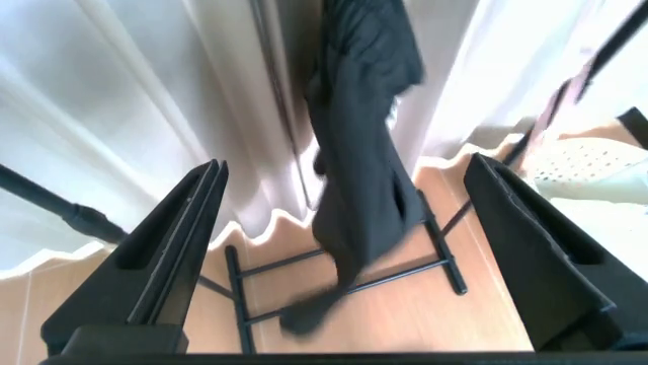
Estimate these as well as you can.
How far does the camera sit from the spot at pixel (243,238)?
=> 1327 mm
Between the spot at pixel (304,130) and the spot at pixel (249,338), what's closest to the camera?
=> the spot at pixel (304,130)
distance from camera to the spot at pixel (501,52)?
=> 883 mm
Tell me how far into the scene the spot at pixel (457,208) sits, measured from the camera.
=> 1330 mm
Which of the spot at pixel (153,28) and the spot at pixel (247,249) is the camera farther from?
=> the spot at pixel (247,249)
